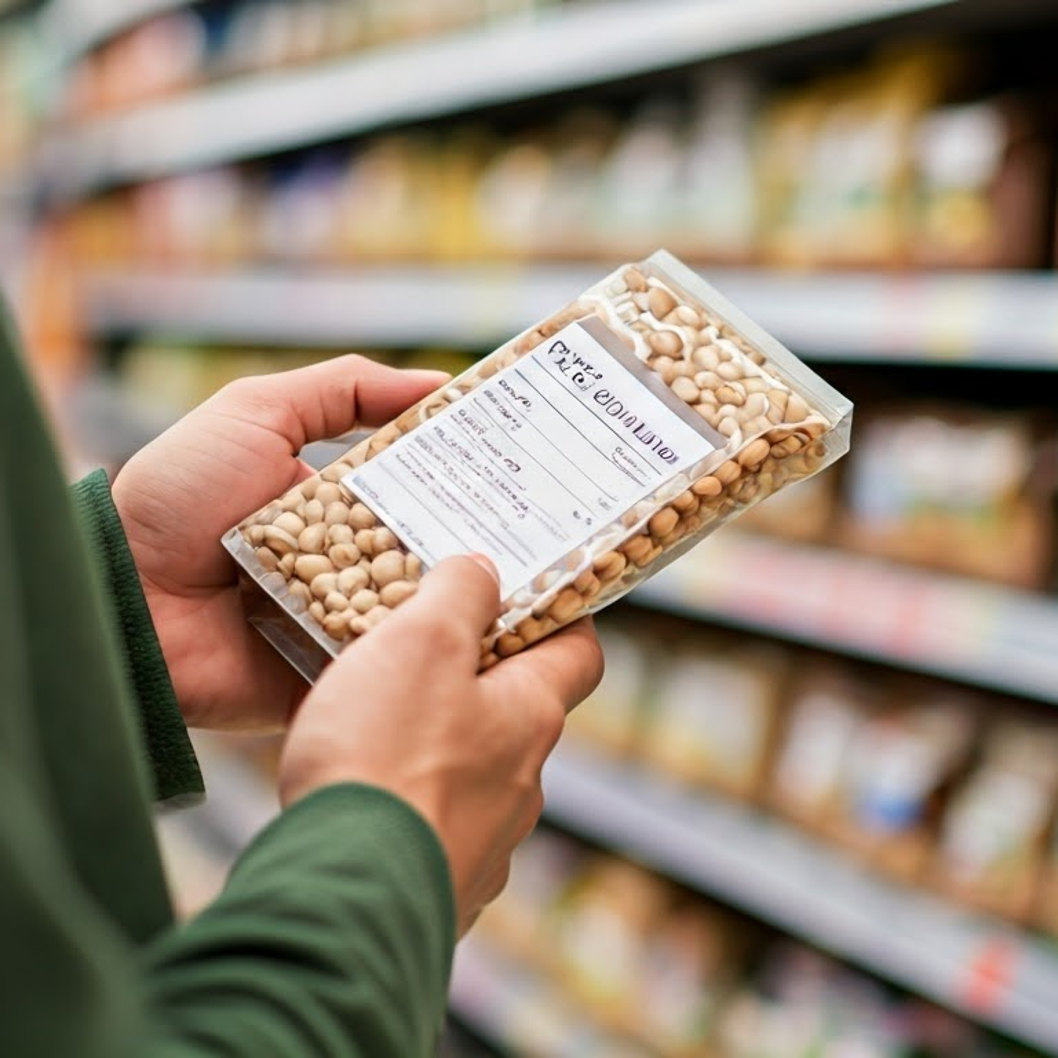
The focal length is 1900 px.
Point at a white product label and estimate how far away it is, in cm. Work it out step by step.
Position in the image: (533, 459)
Edges: (382, 517), (681, 408)
Apparent span = sqrt((681 - 382)**2 + (517 - 408)**2) = 318 px
Physical span ~ 8.6 cm
Distance from the camera = focal length * physical span / apparent span = 1900 * 8.6 / 318 = 51.4 cm
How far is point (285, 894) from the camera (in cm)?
36.9
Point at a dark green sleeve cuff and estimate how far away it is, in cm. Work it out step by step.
Position in the image: (138, 645)
Edges: (87, 474), (185, 801)
Apparent span = sqrt((185 - 87)**2 + (801 - 474)**2) = 341 px
Physical span ~ 9.4 cm
Distance from the camera = focal length * physical span / apparent span = 1900 * 9.4 / 341 = 52.4 cm
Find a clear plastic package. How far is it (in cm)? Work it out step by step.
Position in the image: (548, 469)
Edges: (252, 597), (799, 364)
Apparent span = sqrt((799 - 252)**2 + (597 - 364)**2) = 595 px
Physical span ~ 16.2 cm
Distance from the camera = focal length * physical span / apparent span = 1900 * 16.2 / 595 = 51.7 cm
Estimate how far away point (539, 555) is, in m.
0.501
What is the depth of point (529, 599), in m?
0.495
